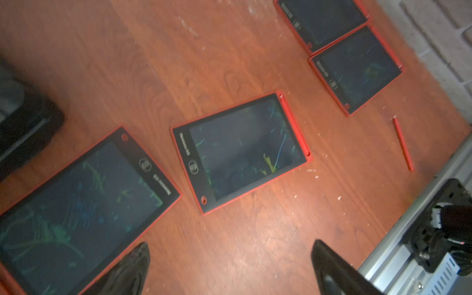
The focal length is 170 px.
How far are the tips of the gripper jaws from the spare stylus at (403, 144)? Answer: Approximately 44.3 cm.
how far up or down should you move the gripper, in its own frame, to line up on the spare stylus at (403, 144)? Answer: Down 5.6 cm.
